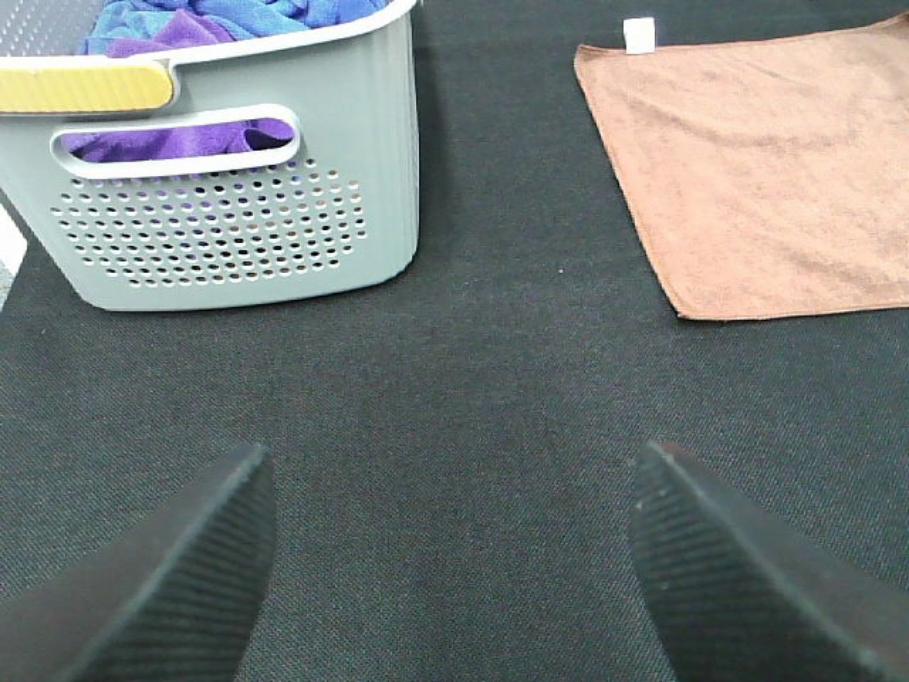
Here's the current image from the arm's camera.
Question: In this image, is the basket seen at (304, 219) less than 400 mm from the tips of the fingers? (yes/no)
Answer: Yes.

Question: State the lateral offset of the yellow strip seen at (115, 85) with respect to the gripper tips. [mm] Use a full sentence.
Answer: Seen from the wrist camera, the yellow strip seen at (115, 85) is offset from the fingertips by 149 mm to the left.

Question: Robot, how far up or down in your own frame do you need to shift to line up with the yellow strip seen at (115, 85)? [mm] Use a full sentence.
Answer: According to the wrist camera, the yellow strip seen at (115, 85) sits relative to the claw's center line at 54 mm up.

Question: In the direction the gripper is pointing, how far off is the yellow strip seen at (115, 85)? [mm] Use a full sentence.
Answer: The forward offset of the yellow strip seen at (115, 85) from the gripper's fingertips along the tool axis is 237 mm.

